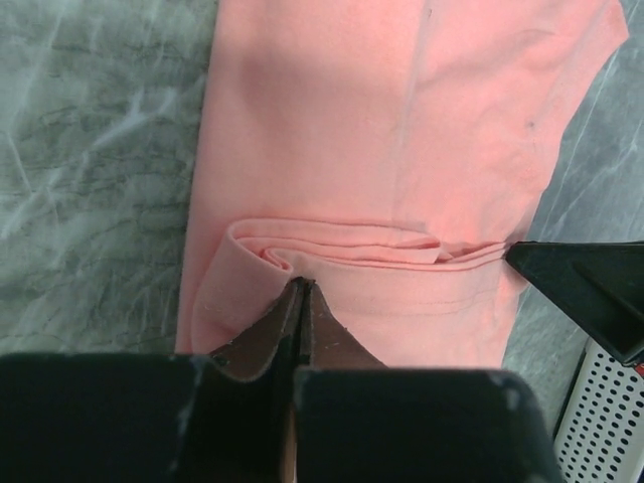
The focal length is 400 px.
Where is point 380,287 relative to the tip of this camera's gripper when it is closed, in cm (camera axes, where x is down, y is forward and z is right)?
(0.1, 2.0, 3.2)

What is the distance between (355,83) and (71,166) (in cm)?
9.4

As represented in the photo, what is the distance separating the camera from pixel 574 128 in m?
0.278

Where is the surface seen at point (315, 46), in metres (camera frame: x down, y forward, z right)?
(-0.064, 0.128, -0.002)

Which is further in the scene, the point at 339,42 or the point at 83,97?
the point at 339,42

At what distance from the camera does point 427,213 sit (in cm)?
18.9

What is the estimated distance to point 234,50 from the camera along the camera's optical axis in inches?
4.59

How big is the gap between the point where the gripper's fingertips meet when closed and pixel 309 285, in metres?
0.012

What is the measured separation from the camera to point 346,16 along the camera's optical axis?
5.10 inches

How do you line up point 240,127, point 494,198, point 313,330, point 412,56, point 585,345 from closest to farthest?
point 313,330 → point 240,127 → point 412,56 → point 494,198 → point 585,345

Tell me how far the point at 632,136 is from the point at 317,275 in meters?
0.373

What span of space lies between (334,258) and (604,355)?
448 mm

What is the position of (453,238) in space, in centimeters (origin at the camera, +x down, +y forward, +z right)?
(-0.3, 20.6, 6.9)

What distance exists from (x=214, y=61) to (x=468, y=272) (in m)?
0.157

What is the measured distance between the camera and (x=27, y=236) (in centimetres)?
10.0

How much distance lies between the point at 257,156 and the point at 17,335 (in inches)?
3.34

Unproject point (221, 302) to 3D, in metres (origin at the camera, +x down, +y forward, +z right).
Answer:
(0.019, 0.132, -0.033)

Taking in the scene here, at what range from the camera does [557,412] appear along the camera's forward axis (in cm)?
47.6

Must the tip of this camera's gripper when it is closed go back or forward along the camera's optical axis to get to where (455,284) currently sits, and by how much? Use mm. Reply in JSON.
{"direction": "forward", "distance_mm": 50}

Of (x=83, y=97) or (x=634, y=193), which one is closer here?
(x=83, y=97)

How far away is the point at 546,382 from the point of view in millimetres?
414

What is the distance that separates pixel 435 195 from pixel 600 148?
22.5 centimetres

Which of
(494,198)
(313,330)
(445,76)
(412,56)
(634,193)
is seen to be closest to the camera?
(313,330)

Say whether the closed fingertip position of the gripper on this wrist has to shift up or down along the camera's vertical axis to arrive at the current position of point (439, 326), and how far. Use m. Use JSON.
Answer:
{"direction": "down", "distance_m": 0.026}

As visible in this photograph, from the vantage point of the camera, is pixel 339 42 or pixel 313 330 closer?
pixel 313 330

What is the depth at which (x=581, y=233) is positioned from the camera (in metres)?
0.350

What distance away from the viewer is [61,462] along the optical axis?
0.029 metres
